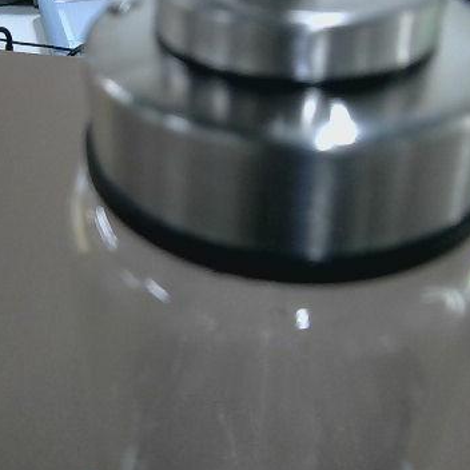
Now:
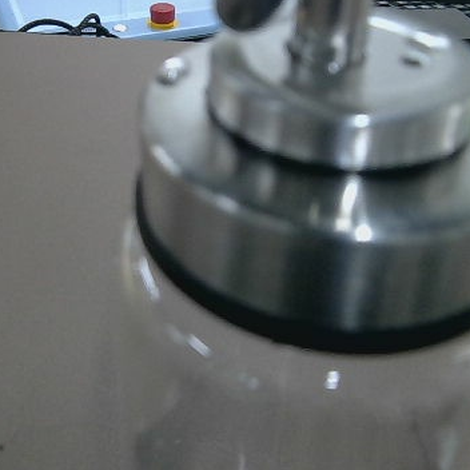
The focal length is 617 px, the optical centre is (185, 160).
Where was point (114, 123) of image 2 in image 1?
hidden
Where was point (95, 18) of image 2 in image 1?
hidden
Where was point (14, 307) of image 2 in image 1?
[71, 346]
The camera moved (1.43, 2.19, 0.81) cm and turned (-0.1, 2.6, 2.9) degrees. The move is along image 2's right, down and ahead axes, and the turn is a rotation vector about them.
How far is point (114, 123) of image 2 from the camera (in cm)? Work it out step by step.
Match in image 1: hidden, so can't triangulate
Depth ≈ 38.7 cm
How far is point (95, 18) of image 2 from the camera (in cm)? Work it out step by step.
Match in image 1: hidden, so can't triangulate
Depth ≈ 56.3 cm
